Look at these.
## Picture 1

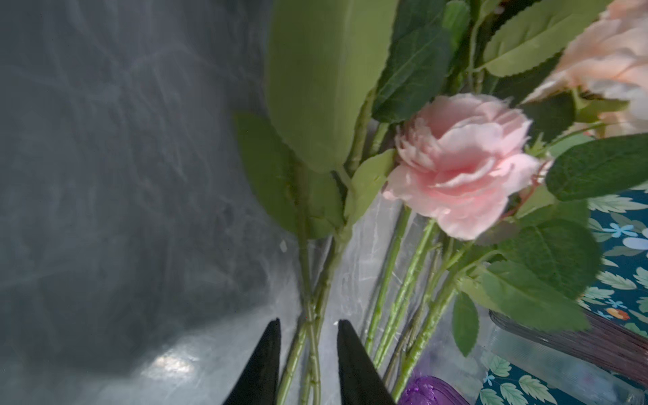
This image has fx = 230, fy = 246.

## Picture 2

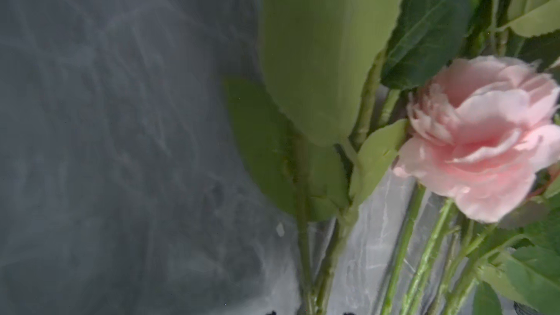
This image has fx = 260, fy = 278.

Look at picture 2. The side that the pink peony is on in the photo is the right.
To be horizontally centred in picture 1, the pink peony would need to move left.
